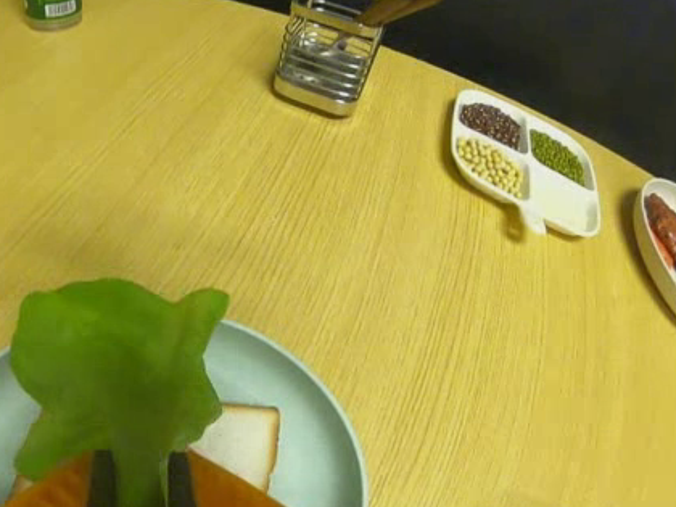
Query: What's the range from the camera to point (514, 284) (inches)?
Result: 14.6 inches.
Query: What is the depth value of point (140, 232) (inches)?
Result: 12.0 inches.
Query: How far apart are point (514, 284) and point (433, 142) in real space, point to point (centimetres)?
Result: 16.1 centimetres.
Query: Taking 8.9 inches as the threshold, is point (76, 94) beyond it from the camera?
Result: Yes.
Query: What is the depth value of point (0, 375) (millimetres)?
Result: 195 millimetres.
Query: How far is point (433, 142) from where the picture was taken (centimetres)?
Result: 45.3 centimetres.
